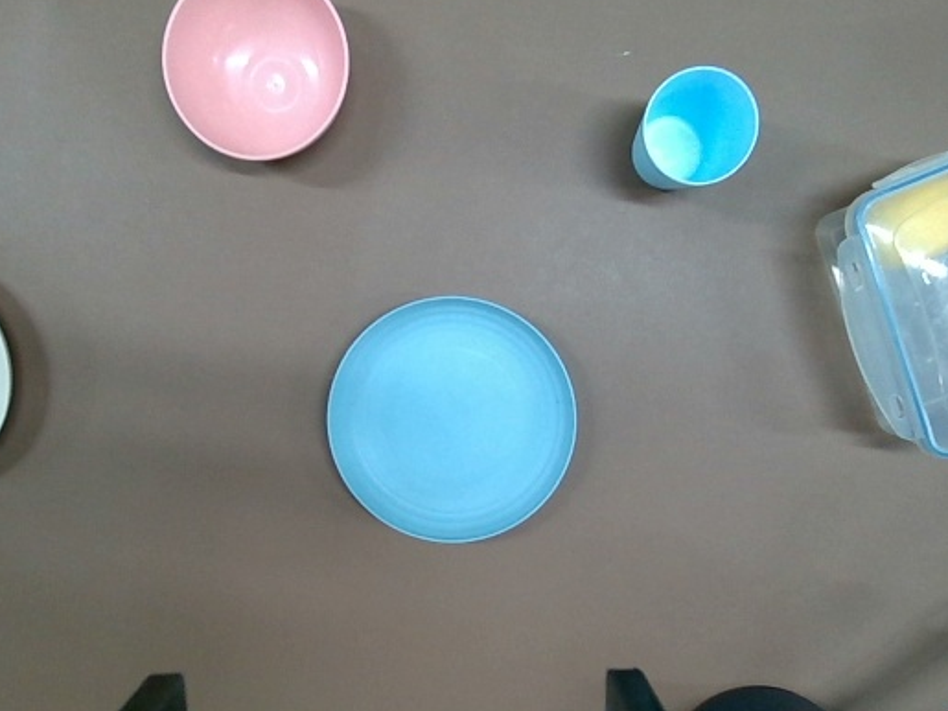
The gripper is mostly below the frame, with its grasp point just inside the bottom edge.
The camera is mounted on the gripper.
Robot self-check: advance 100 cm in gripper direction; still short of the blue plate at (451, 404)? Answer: Nope.
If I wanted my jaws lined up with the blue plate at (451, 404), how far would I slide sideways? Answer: Roughly 1.9 cm right for the blue plate at (451, 404).
